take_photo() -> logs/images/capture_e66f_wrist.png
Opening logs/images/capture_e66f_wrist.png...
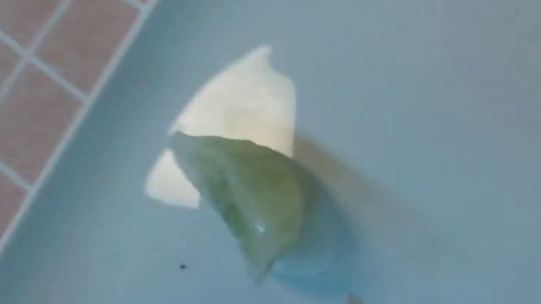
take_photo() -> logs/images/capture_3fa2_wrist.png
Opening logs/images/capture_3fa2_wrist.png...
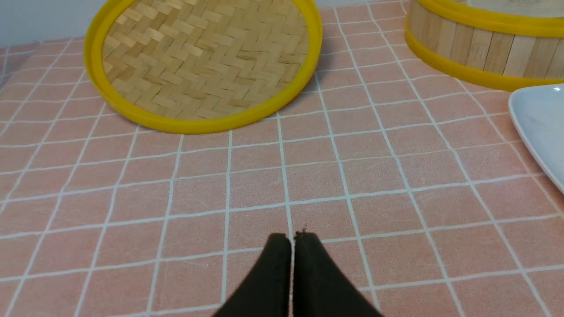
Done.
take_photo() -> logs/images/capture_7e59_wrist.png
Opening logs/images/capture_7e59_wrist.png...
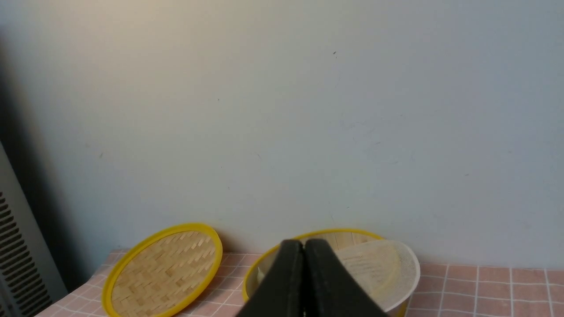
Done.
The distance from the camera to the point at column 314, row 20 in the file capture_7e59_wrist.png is 61 cm.
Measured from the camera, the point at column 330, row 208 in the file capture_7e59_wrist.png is 75 cm away.
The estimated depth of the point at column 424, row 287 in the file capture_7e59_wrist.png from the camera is 67 cm.
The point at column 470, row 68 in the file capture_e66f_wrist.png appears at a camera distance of 23 cm.
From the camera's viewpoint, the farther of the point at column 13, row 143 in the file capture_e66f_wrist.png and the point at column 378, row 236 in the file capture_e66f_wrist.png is the point at column 13, row 143 in the file capture_e66f_wrist.png.
